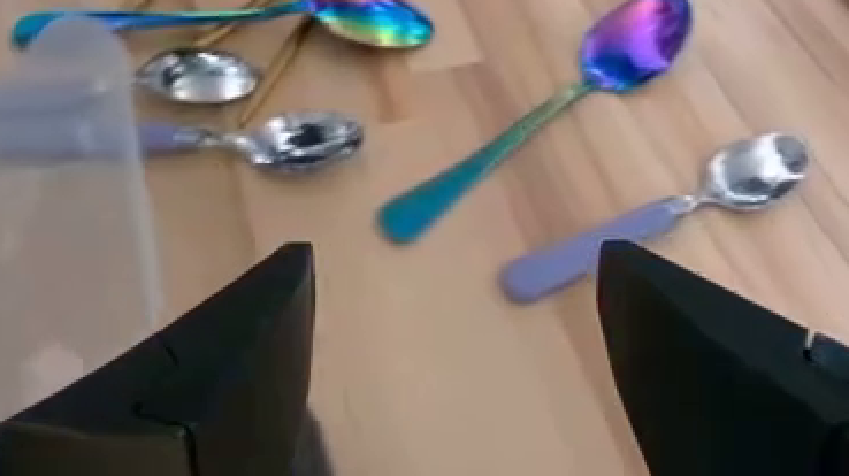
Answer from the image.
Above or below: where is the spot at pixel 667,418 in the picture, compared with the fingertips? The spot at pixel 667,418 appears below the fingertips in the picture.
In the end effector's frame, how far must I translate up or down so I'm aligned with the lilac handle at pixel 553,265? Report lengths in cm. It's 10.3 cm down in the gripper's frame.
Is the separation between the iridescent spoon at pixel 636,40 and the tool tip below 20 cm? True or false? false
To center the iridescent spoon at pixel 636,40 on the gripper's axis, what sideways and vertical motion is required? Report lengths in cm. You'd move 10.8 cm right and 2.8 cm down.
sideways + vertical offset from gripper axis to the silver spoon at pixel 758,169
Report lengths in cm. Move 15.6 cm right and 7.7 cm down.
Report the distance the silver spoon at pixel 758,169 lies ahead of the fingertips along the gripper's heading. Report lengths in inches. 8.7 in forward.
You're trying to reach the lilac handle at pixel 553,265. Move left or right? Looks like right.
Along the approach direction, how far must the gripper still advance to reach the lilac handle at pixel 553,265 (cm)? Estimated 18.0 cm.
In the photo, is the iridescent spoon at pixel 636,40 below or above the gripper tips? The iridescent spoon at pixel 636,40 appears above the gripper tips in the photo.
